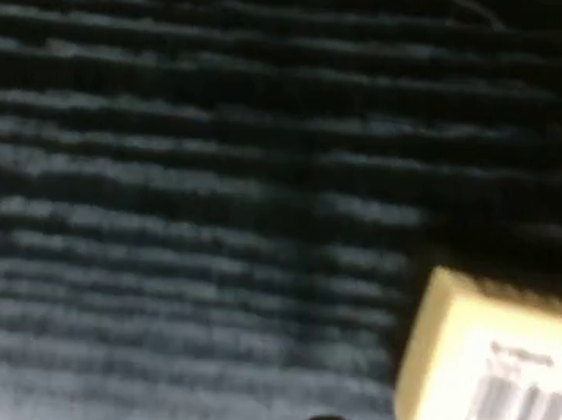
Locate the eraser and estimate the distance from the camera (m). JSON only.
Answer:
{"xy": [545, 381], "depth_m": 0.135}

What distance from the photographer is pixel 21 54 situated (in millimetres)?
134

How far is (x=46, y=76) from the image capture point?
0.14 meters

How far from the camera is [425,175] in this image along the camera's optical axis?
142 mm

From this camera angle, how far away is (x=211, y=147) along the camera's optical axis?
13.9cm

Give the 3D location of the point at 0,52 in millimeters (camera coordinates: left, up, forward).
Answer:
(40, 22, 134)

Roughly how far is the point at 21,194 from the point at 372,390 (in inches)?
2.45

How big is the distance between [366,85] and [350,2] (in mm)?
12

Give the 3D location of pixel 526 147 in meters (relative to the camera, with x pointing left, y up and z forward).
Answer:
(-0.035, 0.009, 0.142)

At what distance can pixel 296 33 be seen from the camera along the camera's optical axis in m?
0.14

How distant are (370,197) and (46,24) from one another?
5.3cm

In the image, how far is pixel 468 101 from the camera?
14.0cm

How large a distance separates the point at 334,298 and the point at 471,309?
23 millimetres

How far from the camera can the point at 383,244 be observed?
0.475ft

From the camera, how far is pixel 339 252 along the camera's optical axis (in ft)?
0.47
